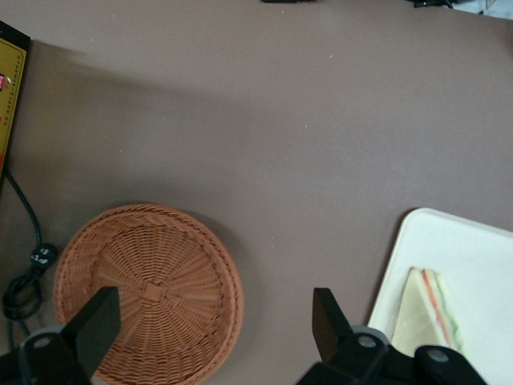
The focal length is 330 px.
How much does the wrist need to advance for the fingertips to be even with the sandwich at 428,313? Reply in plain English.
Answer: Roughly 27.7 cm ahead of the tips.
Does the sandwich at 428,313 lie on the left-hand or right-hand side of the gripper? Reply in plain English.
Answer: Going by the photo, right.
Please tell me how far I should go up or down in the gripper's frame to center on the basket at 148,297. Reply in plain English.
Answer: The gripper should go 18.8 cm down.
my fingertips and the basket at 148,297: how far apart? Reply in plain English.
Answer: Something like 41.7 cm.
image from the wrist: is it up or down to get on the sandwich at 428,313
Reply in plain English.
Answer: That's a move down.
